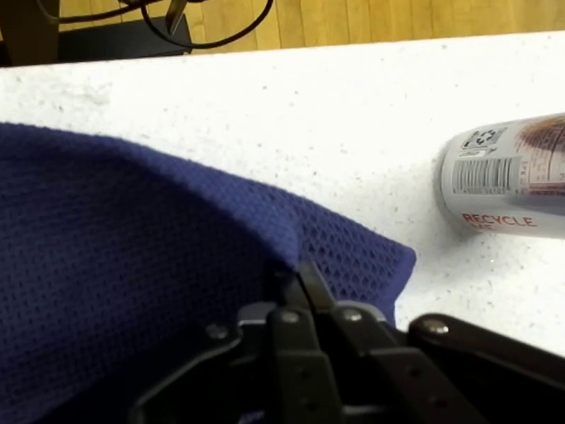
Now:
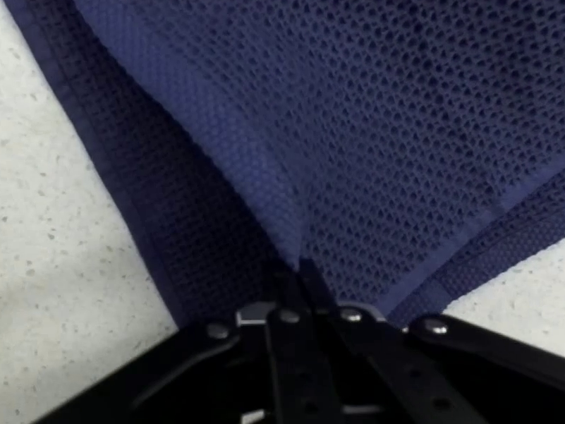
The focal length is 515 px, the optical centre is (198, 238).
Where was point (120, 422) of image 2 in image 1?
on the gripper
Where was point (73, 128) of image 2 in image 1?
out of view
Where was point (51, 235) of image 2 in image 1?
out of view
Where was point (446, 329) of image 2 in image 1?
on the gripper
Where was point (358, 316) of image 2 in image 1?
on the gripper
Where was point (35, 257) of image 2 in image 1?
out of view
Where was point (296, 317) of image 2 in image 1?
on the gripper
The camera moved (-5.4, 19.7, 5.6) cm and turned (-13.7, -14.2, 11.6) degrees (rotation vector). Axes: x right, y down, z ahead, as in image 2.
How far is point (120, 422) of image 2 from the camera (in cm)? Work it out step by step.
In image 1: it moves with the camera, so can't triangulate
Estimated depth ≈ 9.1 cm
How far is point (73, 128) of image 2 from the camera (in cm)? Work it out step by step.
In image 1: out of view, so can't triangulate
Estimated depth ≈ 21.9 cm
